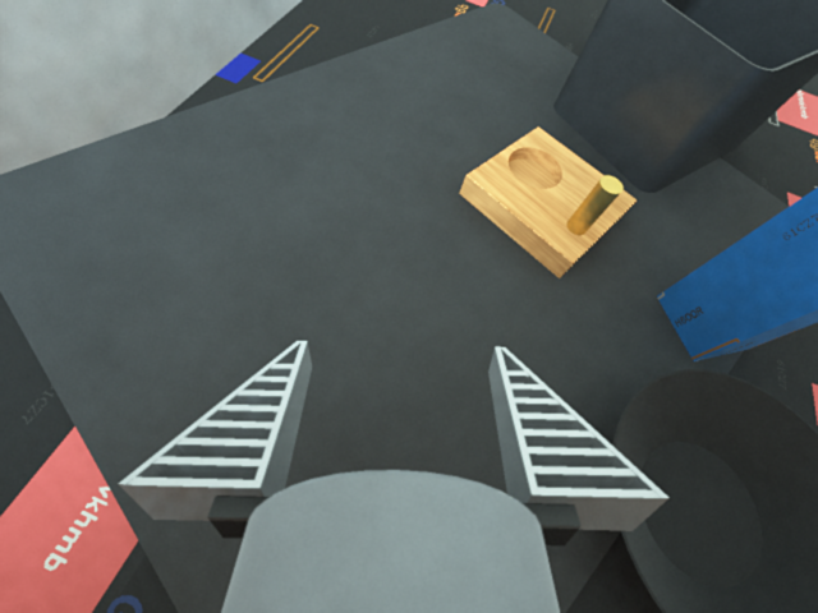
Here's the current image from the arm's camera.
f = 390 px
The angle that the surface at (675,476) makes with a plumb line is 90°.
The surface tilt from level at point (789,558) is 41°.
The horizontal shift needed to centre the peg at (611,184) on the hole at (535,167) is 6cm.
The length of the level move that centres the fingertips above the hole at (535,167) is 20cm.
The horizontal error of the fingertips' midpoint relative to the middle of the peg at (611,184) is 17cm.
